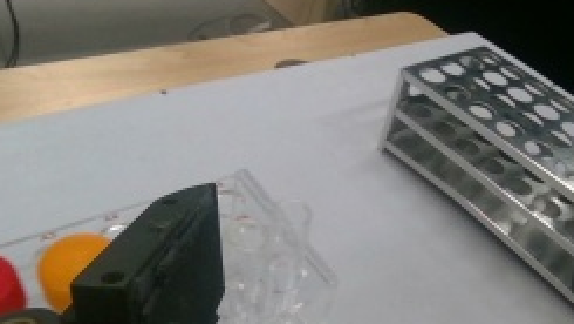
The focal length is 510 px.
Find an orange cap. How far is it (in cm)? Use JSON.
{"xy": [71, 252], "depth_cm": 13.4}
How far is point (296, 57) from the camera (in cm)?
53.0
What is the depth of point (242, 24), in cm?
200.1
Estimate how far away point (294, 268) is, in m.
0.21
